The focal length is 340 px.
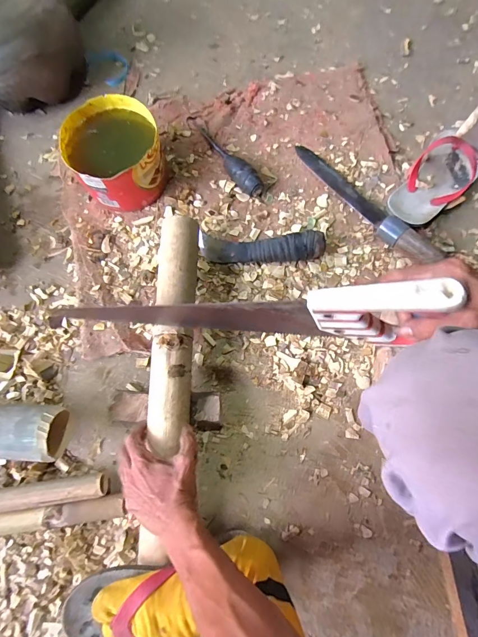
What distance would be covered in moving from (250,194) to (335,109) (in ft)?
0.773

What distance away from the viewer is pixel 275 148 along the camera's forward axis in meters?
0.609

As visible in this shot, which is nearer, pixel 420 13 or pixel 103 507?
pixel 103 507

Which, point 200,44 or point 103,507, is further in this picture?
point 200,44

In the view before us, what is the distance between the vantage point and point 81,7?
2.296 feet

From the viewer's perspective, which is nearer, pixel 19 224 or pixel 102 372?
pixel 102 372

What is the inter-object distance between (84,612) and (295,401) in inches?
13.61

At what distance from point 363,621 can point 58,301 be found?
621mm

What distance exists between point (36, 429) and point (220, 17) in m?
0.826

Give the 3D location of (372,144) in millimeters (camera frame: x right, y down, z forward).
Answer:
(234, -303, 600)

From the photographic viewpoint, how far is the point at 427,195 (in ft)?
1.824

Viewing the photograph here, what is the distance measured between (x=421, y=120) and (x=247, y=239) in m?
0.387

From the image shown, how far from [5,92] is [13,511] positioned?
664mm

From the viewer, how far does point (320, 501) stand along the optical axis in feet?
1.565

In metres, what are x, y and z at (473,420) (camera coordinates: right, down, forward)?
(0.095, 0.041, 0.139)

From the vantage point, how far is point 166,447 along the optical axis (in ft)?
1.398

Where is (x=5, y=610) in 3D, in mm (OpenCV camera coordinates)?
(-296, 371, 437)

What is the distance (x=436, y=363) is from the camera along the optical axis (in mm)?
161

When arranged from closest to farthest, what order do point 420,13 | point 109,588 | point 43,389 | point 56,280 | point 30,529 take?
point 109,588 < point 30,529 < point 43,389 < point 56,280 < point 420,13

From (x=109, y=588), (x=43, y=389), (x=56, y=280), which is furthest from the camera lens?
(x=56, y=280)

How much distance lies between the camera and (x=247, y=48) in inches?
26.87

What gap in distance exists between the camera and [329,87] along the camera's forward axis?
63.4cm

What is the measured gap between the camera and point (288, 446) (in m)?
0.499
